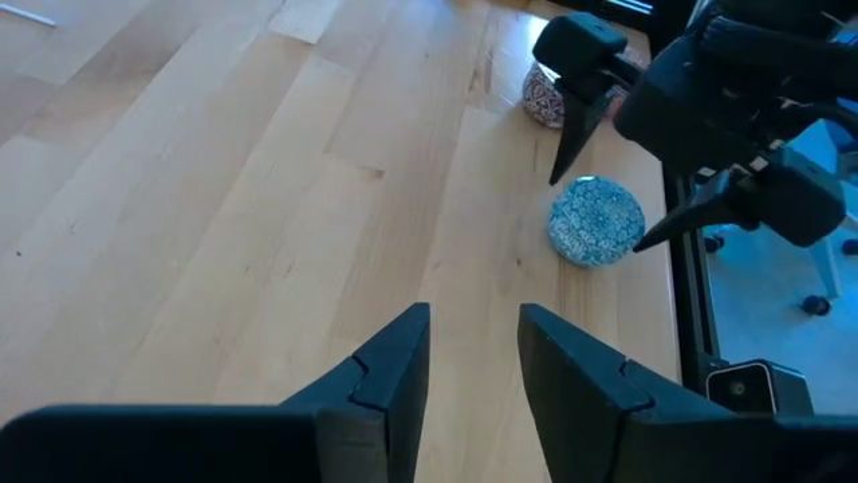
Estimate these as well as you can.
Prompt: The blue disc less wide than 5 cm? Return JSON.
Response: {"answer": false}

